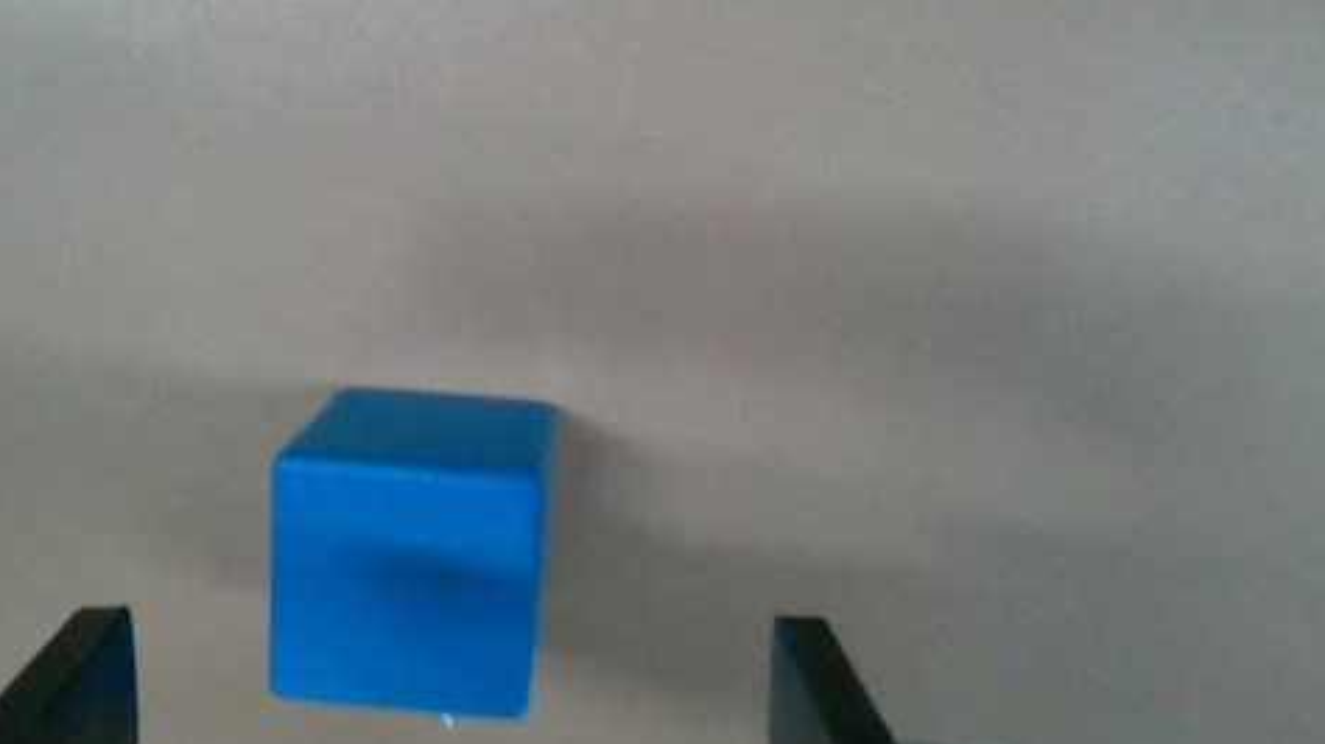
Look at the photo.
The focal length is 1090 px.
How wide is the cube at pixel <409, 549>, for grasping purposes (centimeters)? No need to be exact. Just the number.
5

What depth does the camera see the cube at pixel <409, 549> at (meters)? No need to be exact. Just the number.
0.20

